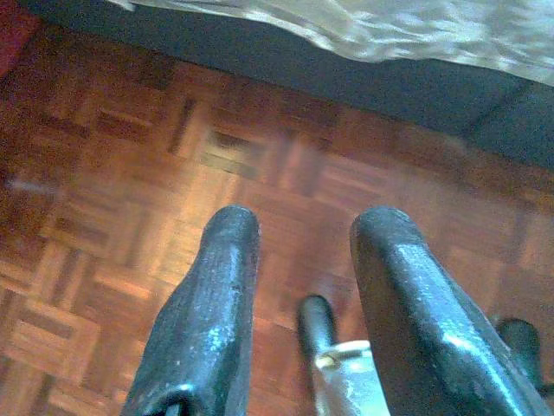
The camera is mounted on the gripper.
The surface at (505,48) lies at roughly 38.9 cm from the camera.
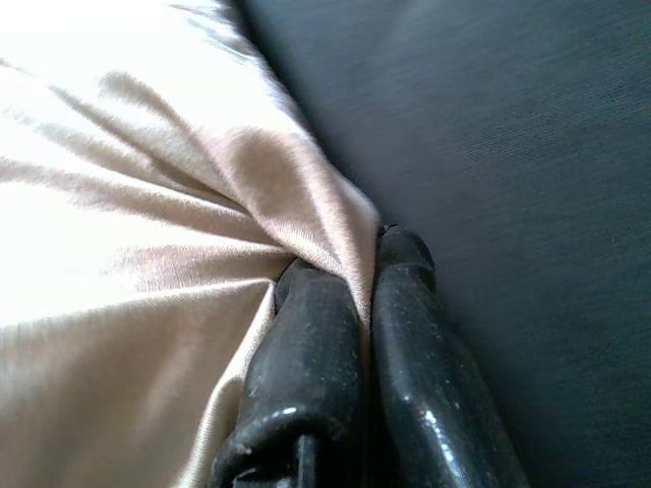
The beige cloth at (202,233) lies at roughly 9.0 cm from the camera.
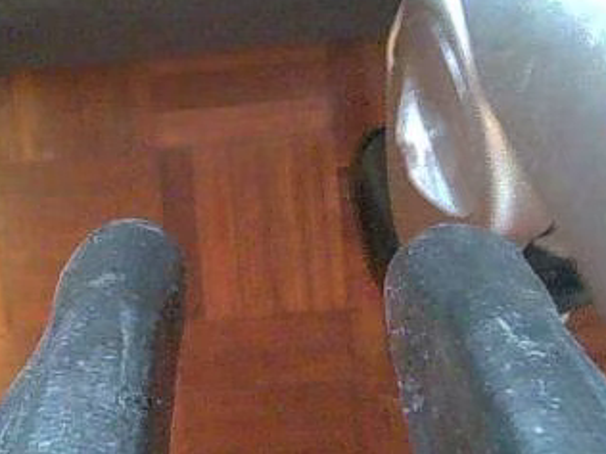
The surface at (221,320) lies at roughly 60.7 cm from the camera.
